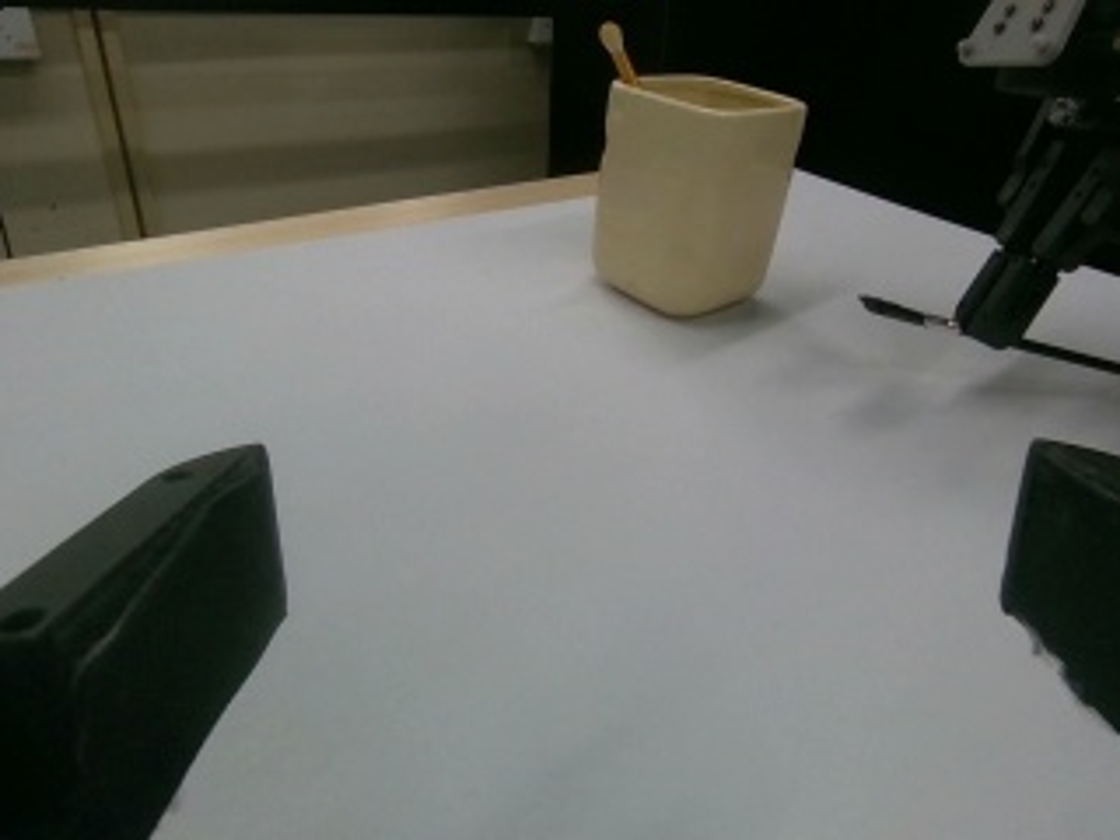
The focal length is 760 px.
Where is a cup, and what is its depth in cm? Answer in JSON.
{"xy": [705, 131], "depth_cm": 35.5}
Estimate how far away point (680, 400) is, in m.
0.35
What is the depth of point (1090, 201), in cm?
30.6
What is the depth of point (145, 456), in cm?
27.6
